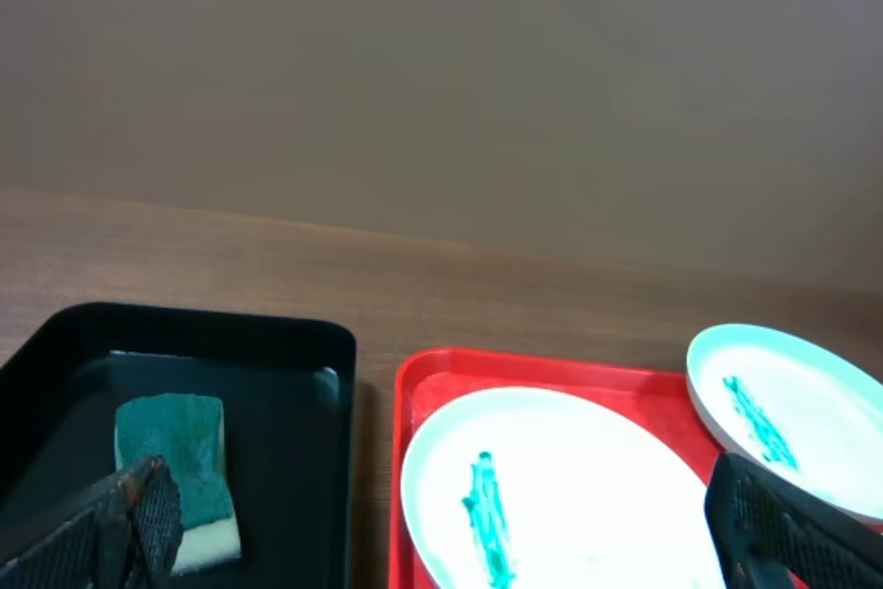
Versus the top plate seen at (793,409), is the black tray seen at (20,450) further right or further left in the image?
left
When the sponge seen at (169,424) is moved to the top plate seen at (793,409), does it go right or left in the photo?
right
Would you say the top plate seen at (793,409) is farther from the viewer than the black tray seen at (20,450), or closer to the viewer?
farther
